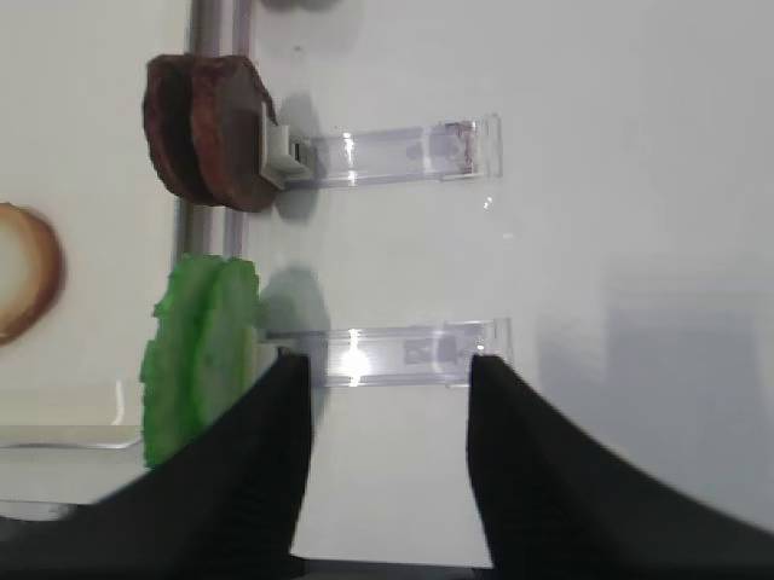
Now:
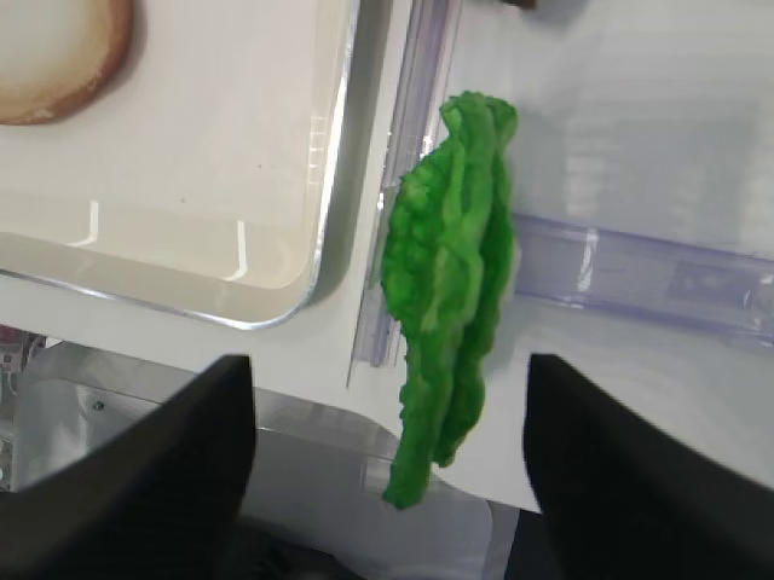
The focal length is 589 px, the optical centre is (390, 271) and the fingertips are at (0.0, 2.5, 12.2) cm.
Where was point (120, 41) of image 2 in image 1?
[48, 281]
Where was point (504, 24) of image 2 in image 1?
[273, 225]
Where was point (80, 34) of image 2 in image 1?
[22, 279]
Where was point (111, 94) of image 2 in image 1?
[45, 317]
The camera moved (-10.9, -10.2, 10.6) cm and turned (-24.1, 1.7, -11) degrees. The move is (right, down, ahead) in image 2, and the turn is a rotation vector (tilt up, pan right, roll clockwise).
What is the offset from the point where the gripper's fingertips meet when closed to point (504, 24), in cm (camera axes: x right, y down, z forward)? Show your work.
Same point in image 1: (273, 225)
Lens distortion: small
Corrected for the turn = (273, 225) rotated by (24.1, -1.7, 11) degrees = (275, -78)
Parallax in x = 275 − 504 = -229 px
Pixels from centre = 275 − 390 = -115 px
Depth = (focal length × move right − pixels from centre × move ahead) / parallax = (589 × (-10.9) − (-115) × 10.6) / (-229) = (-6420.1 − (-1219)) / (-229) = -5201.1 / (-229) = 22.7 cm
Right of the camera = (x − centre x) × depth / focal length = (504 − 390) × 22.7 / 589 = 4.4 cm
Down from the camera = (y − centre y) × depth / focal length = (24 − 271) × 22.7 / 589 = -9.5 cm
From the fingertips = (right, down, depth) − fingertips = (4.4, -9.5, 22.7) − (0.0, 2.5, 12.2) = (4.4, -12.0, 10.5) cm
Between the fingers? no
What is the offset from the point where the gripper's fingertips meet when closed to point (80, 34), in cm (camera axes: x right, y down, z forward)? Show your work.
Same point in image 1: (22, 279)
Lens distortion: small
Corrected for the turn = (22, 279) rotated by (24.1, -1.7, 11) degrees = (-17, -71)
Parallax in y = -71 − 34 = -105 px
Pixels from centre = -71 − 271 = -342 px
Depth = (focal length × move down − pixels from centre × move ahead) / parallax = (589 × (-10.2) − (-342) × 10.6) / (-105) = (-6007.8 − (-3625.2)) / (-105) = -2382.6 / (-105) = 22.7 cm
Right of the camera ≈ -11.8 cm
Down from the camera ≈ -9.0 cm
From the fingertips = (right, down, depth) − fingertips = (-11.8, -9.0, 22.7) − (0.0, 2.5, 12.2) = (-11.8, -11.5, 10.5) cm
Between the fingers? no
